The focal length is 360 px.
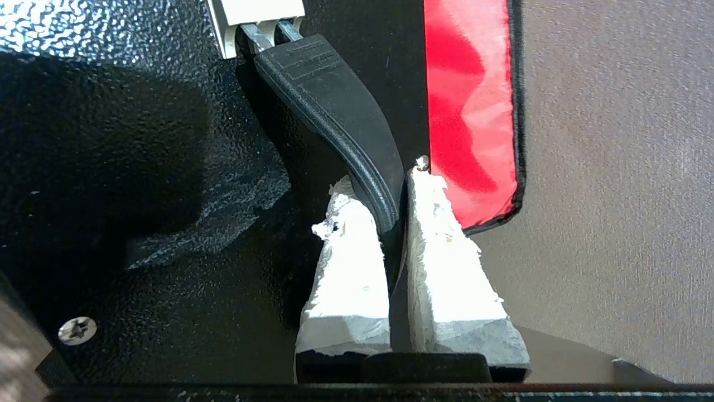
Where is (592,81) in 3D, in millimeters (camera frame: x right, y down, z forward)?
(172, -89, 264)

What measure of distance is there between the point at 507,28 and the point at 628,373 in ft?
1.139

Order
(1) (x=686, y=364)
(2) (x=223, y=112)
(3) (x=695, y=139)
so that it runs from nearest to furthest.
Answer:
(2) (x=223, y=112), (3) (x=695, y=139), (1) (x=686, y=364)

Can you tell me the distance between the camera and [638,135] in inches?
10.18

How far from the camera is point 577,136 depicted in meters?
0.290

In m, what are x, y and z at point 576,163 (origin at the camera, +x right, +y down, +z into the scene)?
(0.182, -0.032, 0.301)

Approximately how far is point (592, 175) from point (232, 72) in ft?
0.962

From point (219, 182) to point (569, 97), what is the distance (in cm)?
27.5

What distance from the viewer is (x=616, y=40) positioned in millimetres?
243

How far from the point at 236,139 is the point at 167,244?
42mm

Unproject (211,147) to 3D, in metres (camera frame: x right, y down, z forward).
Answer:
(-0.049, -0.018, 0.119)

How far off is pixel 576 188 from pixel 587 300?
0.122 m

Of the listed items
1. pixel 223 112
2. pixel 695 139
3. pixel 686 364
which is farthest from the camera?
pixel 686 364

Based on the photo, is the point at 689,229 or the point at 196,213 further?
the point at 689,229

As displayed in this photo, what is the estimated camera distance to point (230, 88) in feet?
0.392

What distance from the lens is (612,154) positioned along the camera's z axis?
10.90 inches

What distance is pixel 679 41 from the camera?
22.1 centimetres

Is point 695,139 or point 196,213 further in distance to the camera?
point 695,139

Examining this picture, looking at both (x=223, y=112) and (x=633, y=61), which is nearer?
(x=223, y=112)

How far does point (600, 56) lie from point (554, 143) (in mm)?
74

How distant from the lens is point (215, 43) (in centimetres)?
11.7

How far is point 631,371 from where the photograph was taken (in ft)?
1.152

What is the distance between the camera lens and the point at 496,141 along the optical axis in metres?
0.334
